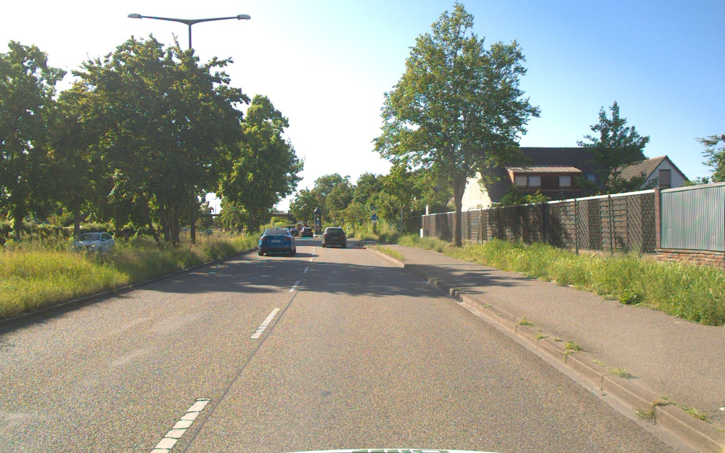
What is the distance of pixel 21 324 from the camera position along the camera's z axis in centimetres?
937

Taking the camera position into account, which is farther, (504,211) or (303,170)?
(303,170)

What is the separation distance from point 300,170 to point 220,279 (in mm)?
55593

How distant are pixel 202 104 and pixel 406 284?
14.2m

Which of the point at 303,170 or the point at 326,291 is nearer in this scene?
the point at 326,291

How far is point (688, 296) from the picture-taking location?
900cm

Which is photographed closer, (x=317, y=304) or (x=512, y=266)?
(x=317, y=304)

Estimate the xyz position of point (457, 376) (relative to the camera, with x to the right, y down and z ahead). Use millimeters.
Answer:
(930, 1527, 6340)

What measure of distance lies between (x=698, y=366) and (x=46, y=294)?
10317 mm

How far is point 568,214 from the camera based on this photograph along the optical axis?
24.2m

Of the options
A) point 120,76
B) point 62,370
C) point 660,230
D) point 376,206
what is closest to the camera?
point 62,370

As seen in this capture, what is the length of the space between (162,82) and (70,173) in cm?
2297

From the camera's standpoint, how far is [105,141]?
2302 cm

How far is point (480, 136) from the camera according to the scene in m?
29.0

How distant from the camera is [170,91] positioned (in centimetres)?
2436

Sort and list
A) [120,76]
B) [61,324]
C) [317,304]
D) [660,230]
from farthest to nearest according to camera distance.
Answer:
[120,76] → [660,230] → [317,304] → [61,324]

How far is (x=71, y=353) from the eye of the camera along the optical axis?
24.7 feet

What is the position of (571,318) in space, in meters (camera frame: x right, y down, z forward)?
(3.08, 1.38, 9.27)

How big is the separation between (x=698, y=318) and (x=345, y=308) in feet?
19.1

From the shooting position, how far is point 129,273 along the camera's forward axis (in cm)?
1534

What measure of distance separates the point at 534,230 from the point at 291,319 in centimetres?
1984

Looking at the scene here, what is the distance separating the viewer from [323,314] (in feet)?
35.4

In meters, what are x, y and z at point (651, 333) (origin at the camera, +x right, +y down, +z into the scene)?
(3.63, 1.35, 7.81)
